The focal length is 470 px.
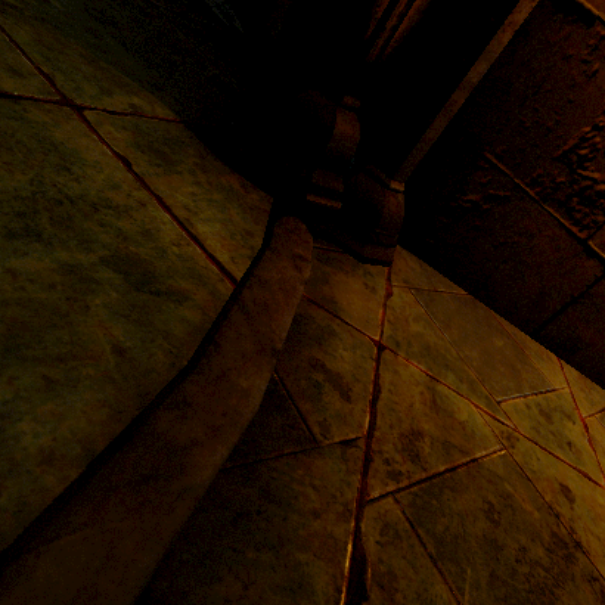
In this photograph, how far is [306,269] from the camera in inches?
60.7

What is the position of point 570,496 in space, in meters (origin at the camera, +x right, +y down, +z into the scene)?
(0.96, 0.69, 1.56)

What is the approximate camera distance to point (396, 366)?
158 cm

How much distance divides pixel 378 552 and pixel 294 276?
82 cm

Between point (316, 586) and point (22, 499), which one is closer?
point (22, 499)

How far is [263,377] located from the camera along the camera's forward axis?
3.49 feet

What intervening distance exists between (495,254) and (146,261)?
177 cm

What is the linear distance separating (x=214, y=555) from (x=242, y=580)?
7 cm

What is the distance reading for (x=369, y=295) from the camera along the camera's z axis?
6.07 ft

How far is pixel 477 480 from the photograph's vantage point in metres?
1.35

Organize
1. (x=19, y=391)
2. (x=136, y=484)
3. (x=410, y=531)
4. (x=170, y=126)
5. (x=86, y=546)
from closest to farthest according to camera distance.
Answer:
(x=86, y=546)
(x=136, y=484)
(x=19, y=391)
(x=410, y=531)
(x=170, y=126)

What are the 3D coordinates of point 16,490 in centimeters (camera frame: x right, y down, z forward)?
(-41, 27, 67)

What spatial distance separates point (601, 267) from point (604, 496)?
44.1 inches

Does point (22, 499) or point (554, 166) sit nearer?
point (22, 499)

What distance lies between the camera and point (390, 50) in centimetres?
181

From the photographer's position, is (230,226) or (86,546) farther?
(230,226)

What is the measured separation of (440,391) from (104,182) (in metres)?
1.22

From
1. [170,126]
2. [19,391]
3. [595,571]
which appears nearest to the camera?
[19,391]

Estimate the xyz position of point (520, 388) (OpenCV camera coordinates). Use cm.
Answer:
(95, 38, 198)

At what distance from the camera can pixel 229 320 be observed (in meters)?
1.15

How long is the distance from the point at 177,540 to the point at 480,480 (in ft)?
3.15

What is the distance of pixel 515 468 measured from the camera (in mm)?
1506

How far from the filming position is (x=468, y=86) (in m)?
1.82
